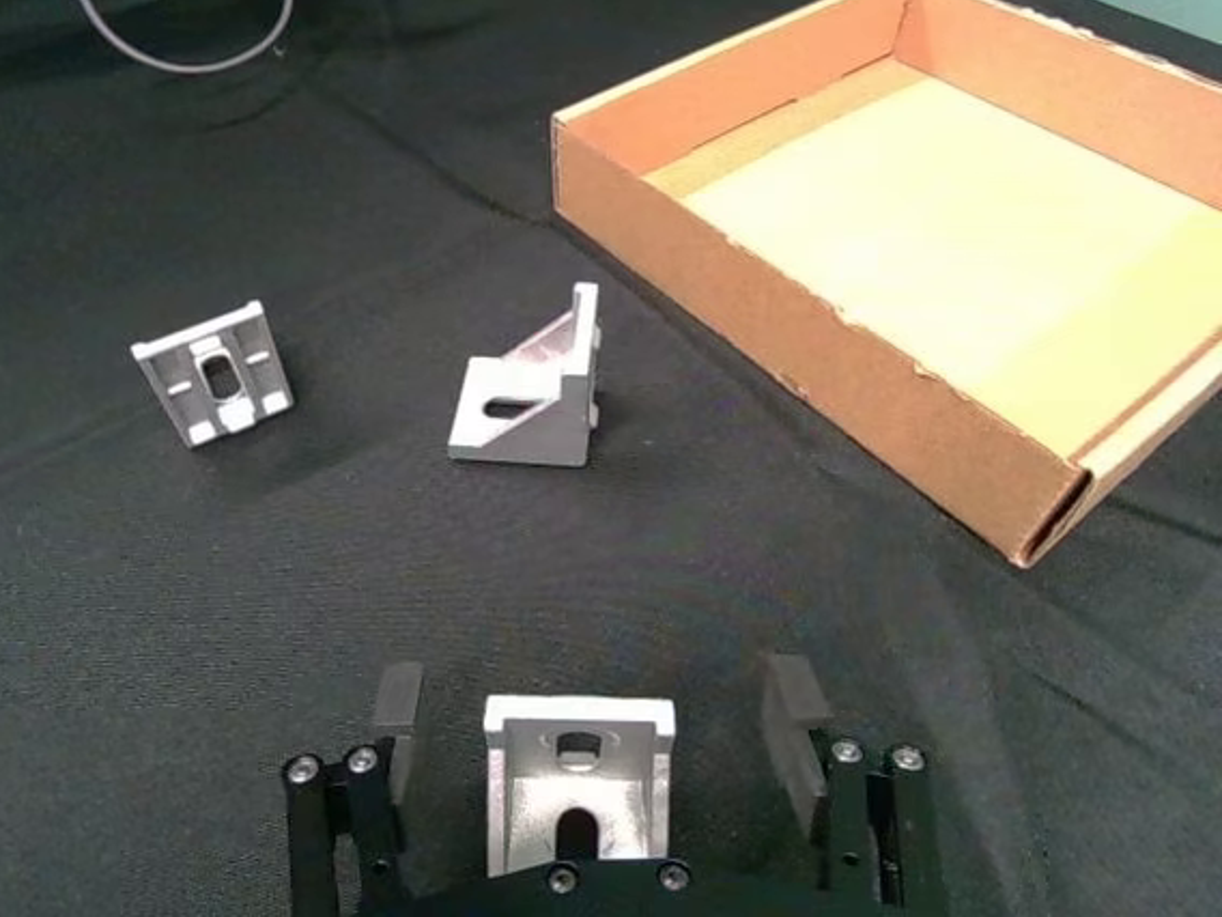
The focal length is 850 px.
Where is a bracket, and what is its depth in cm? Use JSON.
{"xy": [216, 373], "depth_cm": 24.1}
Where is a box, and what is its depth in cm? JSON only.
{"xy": [936, 201], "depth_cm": 32.1}
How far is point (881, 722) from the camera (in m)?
0.195
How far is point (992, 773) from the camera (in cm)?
18.7
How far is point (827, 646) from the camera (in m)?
0.208
